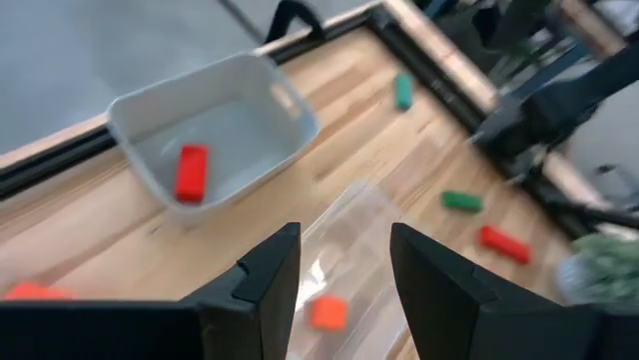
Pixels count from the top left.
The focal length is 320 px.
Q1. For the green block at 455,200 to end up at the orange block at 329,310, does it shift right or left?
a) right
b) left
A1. b

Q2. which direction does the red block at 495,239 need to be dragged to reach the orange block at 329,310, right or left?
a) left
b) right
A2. a

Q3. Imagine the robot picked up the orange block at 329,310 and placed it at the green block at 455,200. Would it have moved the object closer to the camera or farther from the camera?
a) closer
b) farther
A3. b

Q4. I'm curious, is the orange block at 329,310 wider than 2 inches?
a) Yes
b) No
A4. b

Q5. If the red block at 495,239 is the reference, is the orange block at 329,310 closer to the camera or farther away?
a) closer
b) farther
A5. a

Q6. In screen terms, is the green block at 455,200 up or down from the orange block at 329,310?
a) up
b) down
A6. a

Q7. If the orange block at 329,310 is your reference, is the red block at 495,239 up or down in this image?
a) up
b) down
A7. a

